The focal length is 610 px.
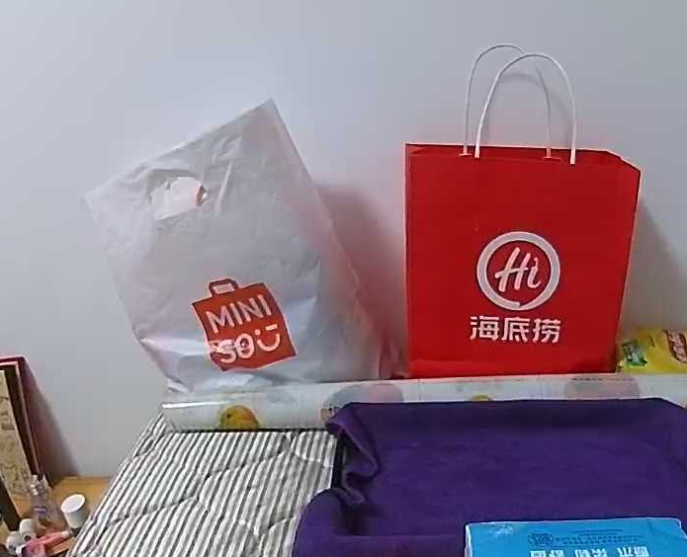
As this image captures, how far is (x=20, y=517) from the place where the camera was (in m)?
0.771

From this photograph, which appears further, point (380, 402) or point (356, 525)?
point (380, 402)

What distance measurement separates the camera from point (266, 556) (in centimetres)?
44.2

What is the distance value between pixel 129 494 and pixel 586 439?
0.450 meters

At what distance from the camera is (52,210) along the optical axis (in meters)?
0.754

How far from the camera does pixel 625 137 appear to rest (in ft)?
2.124

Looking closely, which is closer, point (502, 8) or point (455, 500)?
point (455, 500)

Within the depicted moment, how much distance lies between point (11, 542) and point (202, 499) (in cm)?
42.3

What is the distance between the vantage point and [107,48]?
682 millimetres

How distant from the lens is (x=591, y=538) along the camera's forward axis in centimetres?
33.9

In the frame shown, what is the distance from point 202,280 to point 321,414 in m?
0.181

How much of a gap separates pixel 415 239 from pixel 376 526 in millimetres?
285

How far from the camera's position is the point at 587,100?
64.1 centimetres

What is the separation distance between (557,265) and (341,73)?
0.320 metres

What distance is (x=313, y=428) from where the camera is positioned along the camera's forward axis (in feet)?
2.011

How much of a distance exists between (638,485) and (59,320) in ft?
2.495

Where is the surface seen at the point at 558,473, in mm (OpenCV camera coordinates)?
(193, 174, 502)

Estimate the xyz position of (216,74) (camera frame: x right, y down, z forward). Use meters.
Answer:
(-0.156, -0.242, 0.681)

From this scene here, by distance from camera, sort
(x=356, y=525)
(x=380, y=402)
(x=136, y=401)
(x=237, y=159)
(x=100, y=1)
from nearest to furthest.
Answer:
(x=356, y=525), (x=237, y=159), (x=380, y=402), (x=100, y=1), (x=136, y=401)

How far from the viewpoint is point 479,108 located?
0.661 metres

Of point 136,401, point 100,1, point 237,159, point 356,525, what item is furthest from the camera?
point 136,401

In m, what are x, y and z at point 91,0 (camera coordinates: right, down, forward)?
(-0.330, -0.360, 0.664)
